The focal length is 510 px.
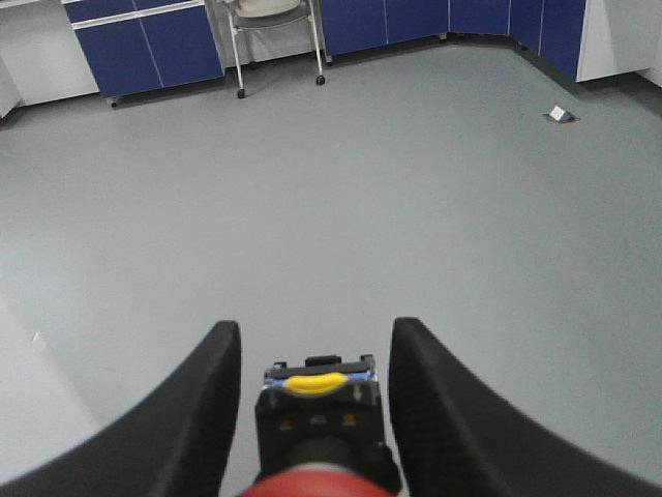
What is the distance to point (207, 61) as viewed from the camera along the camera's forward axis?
10.614ft

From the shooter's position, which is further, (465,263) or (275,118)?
(275,118)

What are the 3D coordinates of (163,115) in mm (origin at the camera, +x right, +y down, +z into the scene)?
(-947, -673, 3132)

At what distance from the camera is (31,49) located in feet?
10.95

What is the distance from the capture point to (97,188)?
96.36 inches

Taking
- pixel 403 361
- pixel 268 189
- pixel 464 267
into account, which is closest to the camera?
pixel 403 361

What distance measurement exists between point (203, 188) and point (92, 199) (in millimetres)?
540

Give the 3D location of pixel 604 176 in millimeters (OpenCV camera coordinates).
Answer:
(1031, -177, 1860)

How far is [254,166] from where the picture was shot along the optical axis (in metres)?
2.37

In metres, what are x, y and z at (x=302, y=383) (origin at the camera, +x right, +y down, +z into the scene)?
(-0.005, 0.045, 0.147)

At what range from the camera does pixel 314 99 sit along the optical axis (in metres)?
2.92

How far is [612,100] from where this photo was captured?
2.31m

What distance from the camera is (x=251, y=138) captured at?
2627 millimetres

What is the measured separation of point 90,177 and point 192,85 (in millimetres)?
1202

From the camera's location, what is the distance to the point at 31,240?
216.4 cm

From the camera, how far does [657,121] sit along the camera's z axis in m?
2.10

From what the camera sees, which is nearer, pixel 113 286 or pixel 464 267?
pixel 464 267

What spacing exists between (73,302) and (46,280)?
234mm

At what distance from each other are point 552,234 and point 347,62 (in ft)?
6.86

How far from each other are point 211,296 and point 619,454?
1.17 metres

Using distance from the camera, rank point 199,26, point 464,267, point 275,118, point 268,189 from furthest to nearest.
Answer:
point 199,26
point 275,118
point 268,189
point 464,267

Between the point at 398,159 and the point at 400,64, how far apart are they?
3.904ft

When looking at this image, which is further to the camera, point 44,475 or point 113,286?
point 113,286
